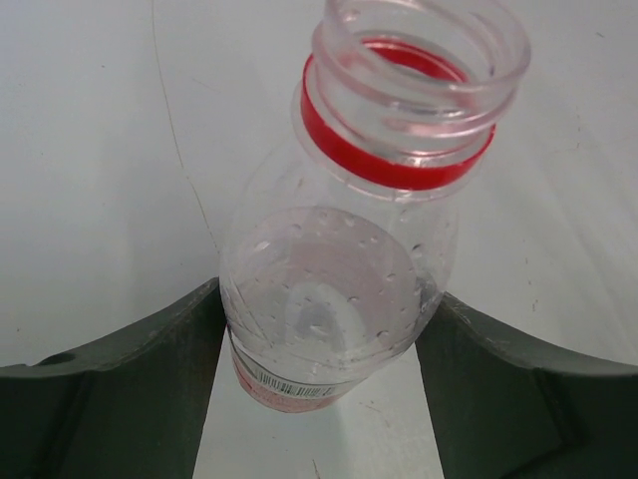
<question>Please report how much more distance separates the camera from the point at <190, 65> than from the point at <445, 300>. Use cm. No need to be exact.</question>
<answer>Approx. 16 cm.</answer>
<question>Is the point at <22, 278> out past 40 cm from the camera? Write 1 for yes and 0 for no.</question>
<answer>0</answer>
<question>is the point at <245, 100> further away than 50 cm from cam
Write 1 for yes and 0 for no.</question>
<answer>0</answer>
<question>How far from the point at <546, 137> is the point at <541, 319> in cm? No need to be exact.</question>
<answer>Approx. 16 cm.</answer>
